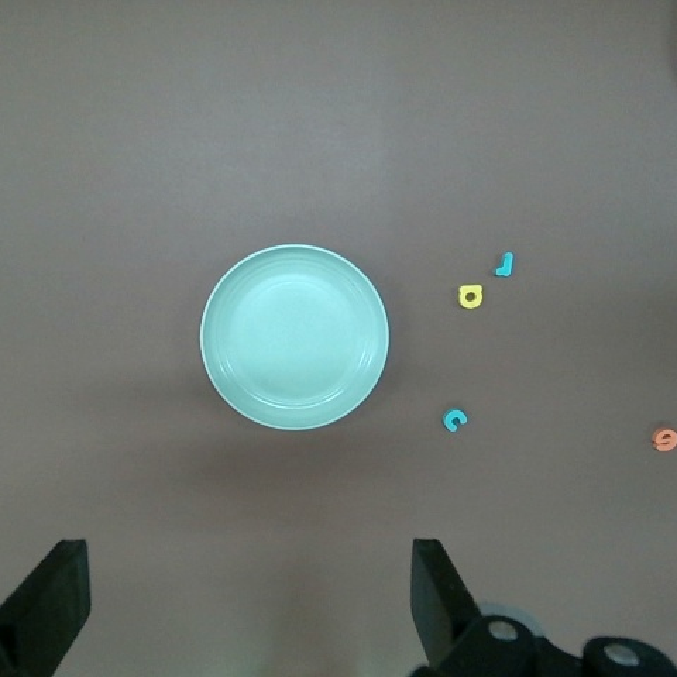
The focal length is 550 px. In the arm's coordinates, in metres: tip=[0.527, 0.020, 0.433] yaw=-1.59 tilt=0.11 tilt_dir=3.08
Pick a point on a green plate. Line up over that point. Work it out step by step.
Green plate: pixel (292, 325)
Going straight down, the gripper lands at: (278, 322)
Offset right in the picture ≈ 0.015 m
Offset up in the picture ≈ -0.003 m
Picture right, in the arm's axes = (cos(yaw), sin(yaw)) = (cos(-1.59), sin(-1.59)) = (-0.019, -1.000)
Picture up, in the arm's axes = (-sin(yaw), cos(yaw)) = (1.000, -0.019)
Move = offset right × picture right + offset up × picture up = 0.015 × (-0.019, -1.000) + (-0.003) × (1.000, -0.019) = (-0.003, -0.015) m
New position = tip + move = (0.527, 0.020) + (-0.003, -0.015) = (0.524, 0.005) m
Length of the move = √((-0.003)² + (-0.015)²) = 0.015 m
Lined up already (within 0.02 m)? 0.015 < 0.02, so yes
